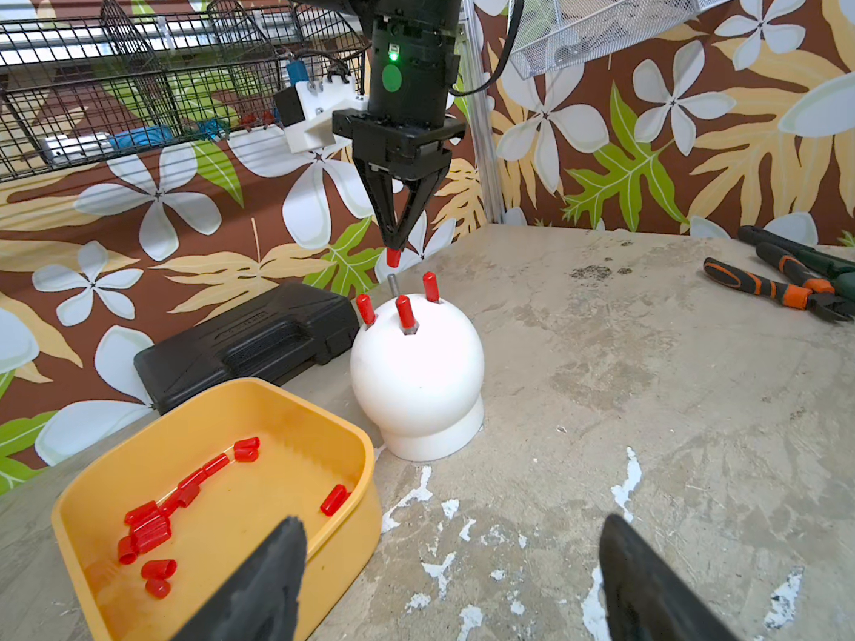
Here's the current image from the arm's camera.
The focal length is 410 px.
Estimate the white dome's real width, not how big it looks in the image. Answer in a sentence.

It's about 11.0 cm across.

